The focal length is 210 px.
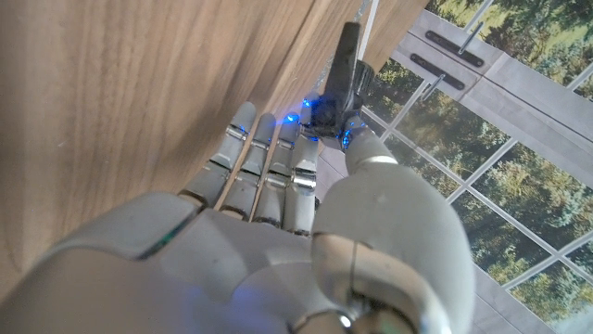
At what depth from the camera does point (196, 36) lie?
13.3 cm

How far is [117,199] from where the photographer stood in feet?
0.555

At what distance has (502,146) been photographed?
1.358 feet

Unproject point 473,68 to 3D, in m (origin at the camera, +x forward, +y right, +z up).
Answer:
(0.414, 0.345, 0.196)

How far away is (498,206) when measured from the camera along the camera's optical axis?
1.419ft

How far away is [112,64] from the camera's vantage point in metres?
0.111

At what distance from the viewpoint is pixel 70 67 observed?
0.100 meters

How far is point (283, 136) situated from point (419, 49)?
1.520ft

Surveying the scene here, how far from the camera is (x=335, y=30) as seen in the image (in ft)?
0.802

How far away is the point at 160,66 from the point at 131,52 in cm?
1.7

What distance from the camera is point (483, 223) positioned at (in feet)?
1.473

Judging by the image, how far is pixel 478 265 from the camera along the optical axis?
0.466m

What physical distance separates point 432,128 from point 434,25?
194 mm

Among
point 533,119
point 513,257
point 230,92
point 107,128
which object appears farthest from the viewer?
point 513,257

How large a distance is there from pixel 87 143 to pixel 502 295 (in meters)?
0.714

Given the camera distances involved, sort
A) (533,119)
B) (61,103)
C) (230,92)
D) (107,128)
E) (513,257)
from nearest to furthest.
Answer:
(61,103), (107,128), (230,92), (533,119), (513,257)

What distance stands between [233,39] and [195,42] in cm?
3.0

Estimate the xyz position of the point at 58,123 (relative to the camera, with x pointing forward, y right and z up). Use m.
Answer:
(0.110, -0.128, 0.025)

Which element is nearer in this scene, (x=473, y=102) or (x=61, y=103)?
(x=61, y=103)

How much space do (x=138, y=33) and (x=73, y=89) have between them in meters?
0.042

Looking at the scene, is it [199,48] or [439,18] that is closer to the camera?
[199,48]

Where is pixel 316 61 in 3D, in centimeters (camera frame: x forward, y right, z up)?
(25.8, 2.0, 13.0)

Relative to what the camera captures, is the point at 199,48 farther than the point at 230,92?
No
